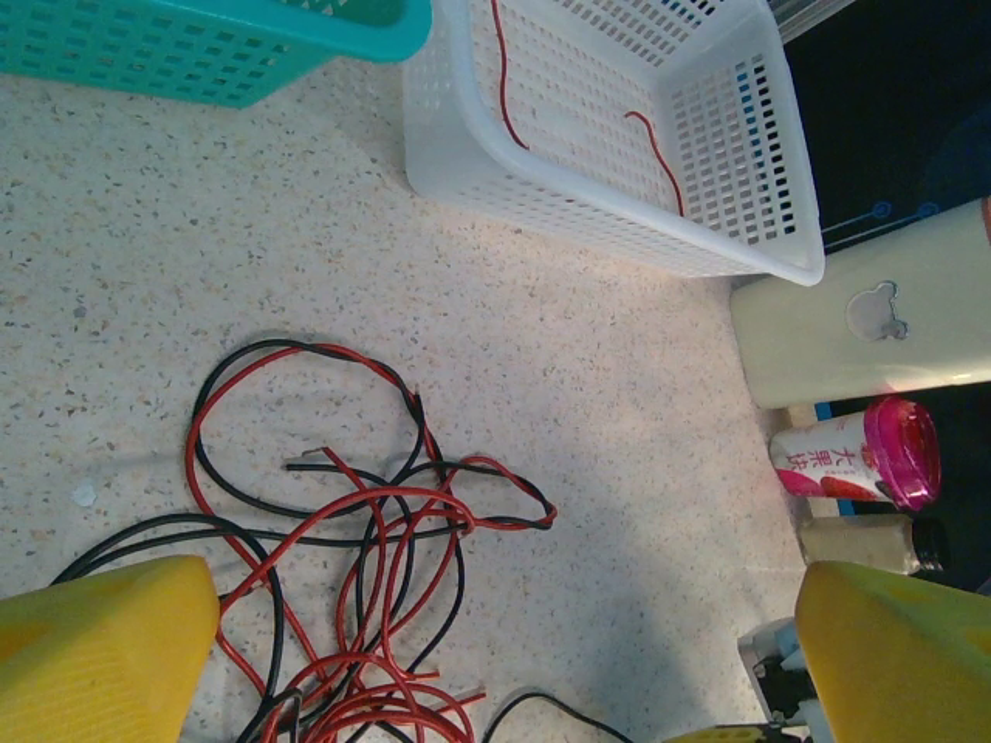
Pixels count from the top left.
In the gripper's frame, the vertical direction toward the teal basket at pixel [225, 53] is up.
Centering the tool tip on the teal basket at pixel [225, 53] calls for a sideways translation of 11 cm left.
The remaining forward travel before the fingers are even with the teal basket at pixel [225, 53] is 19 cm.
